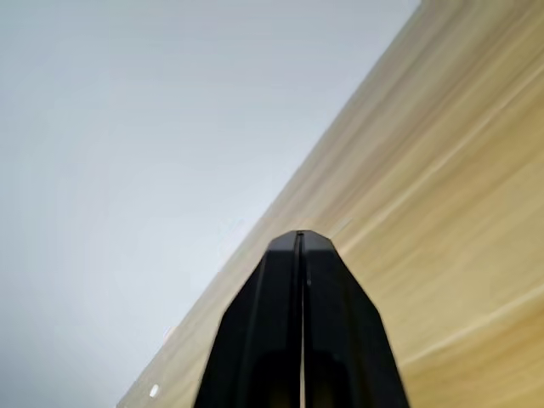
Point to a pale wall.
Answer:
[127,127]

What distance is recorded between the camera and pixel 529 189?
0.394 feet

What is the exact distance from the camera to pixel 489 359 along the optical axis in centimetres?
10.0

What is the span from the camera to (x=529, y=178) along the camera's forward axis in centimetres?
12.3

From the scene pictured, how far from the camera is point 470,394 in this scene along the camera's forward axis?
0.328 feet

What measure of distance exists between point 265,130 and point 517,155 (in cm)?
48.1

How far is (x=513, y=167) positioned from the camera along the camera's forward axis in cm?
13.2

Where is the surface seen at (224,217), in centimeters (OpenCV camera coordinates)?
(-13.4, -0.4, 66.6)

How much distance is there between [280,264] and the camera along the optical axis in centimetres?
7.1

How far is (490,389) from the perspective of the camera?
0.312 ft

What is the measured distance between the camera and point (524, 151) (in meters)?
0.131

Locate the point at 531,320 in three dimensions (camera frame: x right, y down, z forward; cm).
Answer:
(9.6, 3.8, 9.5)
